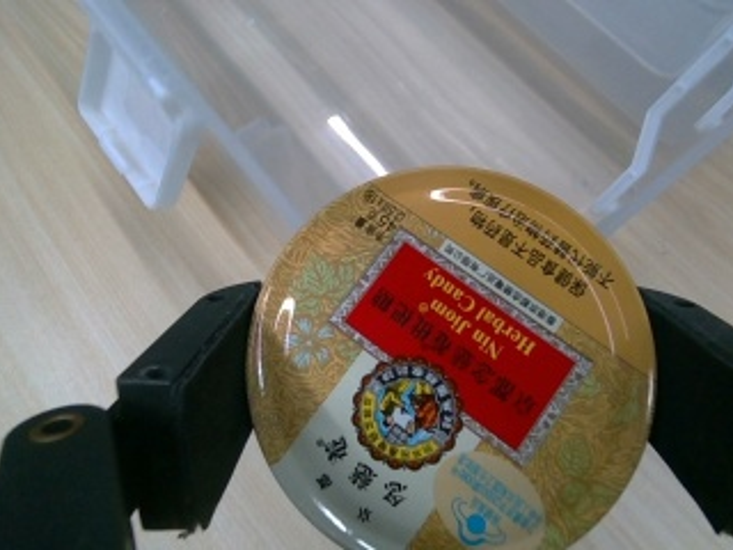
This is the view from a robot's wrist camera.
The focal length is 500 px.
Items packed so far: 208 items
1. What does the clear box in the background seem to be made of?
Transparent plastic
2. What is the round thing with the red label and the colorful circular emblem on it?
It is a tin of Nin Jiom Herbal Candy.
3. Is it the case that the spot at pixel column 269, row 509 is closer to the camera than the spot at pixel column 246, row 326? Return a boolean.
false
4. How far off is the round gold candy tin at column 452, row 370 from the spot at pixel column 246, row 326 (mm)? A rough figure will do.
about 34 mm
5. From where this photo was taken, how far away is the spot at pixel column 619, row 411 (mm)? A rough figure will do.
about 68 mm
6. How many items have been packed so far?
208 items
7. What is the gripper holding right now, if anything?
A round gold candy tin
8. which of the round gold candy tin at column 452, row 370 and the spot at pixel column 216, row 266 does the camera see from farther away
the spot at pixel column 216, row 266
